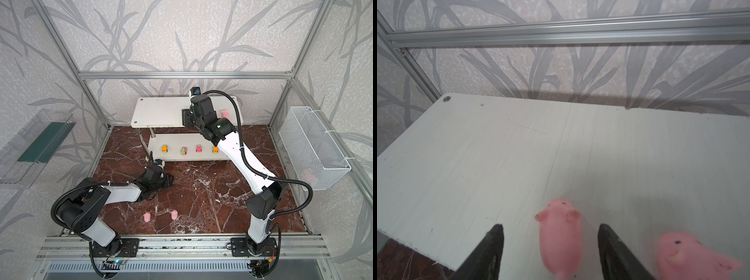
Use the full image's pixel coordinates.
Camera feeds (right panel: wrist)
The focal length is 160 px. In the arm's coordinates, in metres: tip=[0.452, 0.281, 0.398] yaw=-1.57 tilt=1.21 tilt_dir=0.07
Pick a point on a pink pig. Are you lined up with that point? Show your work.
Pink pig: at (559, 239)
Going straight down, the gripper lands at: (550, 237)
Offset right in the image ≈ 0.006 m
Offset up in the image ≈ -0.001 m
Image right, in the arm's axes = (cos(yaw), sin(yaw)) = (cos(-1.57), sin(-1.57)) = (0.001, -1.000)
Image up, in the arm's axes = (-sin(yaw), cos(yaw)) = (1.000, 0.001)
Move = offset right · image right + offset up · image up = 0.006 · (0.001, -1.000) + (-0.001) · (1.000, 0.001) = (-0.001, -0.006) m
Goal = tip + move = (0.452, 0.281) + (-0.001, -0.006) = (0.451, 0.275) m
Length of the move = √((-0.001)² + (-0.006)²) = 0.006 m
Lined up (within 0.02 m)? 0.006 < 0.02, so yes
